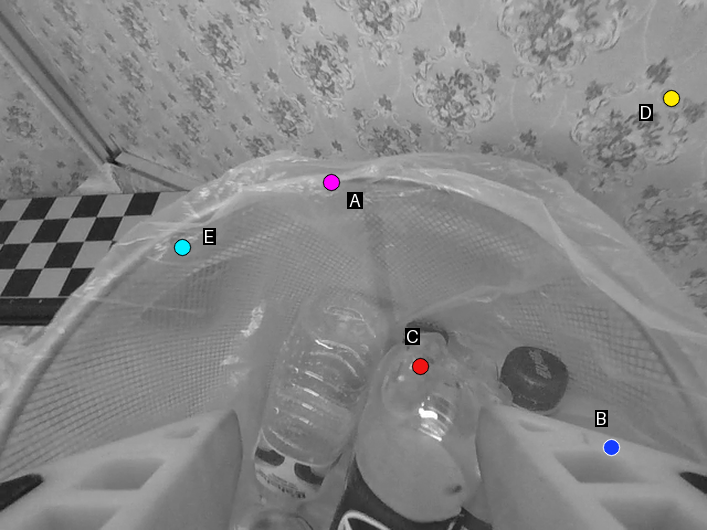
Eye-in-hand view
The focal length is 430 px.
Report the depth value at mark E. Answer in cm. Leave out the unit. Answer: 21.1
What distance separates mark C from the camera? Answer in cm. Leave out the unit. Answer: 21.1
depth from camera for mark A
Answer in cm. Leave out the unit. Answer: 20.5
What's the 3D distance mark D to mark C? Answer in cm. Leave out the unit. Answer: 20.6
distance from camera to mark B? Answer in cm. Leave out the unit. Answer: 7.0
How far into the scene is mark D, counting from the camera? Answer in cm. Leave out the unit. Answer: 24.0
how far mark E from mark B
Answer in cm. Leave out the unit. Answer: 19.4
